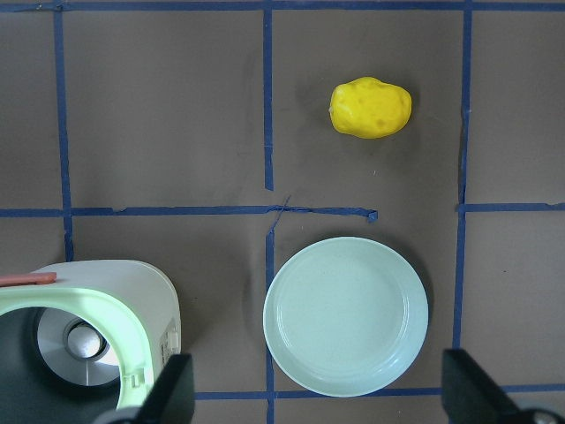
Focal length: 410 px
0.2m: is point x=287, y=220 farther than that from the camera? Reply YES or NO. YES.
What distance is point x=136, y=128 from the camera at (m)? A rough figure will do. Approximately 0.49m.
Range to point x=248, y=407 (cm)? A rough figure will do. Depth: 53cm.
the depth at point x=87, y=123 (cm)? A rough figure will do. Maybe 49cm.
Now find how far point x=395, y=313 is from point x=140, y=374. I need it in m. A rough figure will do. Somewhere around 0.31m.
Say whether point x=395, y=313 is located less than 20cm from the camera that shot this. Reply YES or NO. NO.
